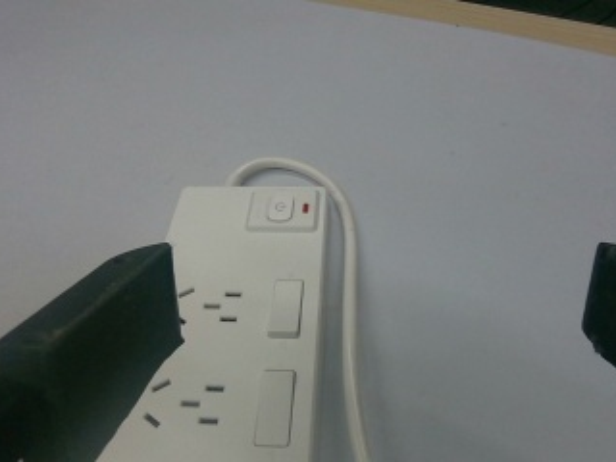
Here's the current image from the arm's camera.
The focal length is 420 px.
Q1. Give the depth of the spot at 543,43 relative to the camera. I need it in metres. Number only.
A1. 0.354

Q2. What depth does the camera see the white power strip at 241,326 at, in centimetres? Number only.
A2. 19.6

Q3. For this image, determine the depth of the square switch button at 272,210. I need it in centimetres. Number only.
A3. 23.0

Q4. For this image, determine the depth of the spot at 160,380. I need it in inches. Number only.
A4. 7.3

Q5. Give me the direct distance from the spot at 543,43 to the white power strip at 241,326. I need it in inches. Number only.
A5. 14.0

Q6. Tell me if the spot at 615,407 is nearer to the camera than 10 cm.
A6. no

